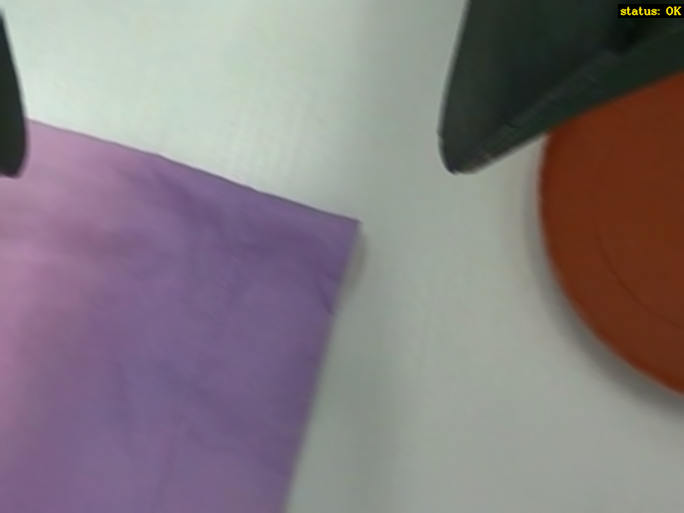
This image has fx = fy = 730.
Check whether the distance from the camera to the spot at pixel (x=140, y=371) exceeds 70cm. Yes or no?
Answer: no
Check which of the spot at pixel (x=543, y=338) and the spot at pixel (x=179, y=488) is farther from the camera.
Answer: spot at pixel (x=543, y=338)
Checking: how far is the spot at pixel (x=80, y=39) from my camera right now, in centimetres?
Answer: 32.6
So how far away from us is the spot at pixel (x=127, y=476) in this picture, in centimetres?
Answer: 28.3
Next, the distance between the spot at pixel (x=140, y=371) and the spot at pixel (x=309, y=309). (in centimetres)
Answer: 7.6
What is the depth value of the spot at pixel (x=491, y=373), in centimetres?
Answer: 32.3
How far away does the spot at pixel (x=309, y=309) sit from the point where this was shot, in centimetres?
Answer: 31.2
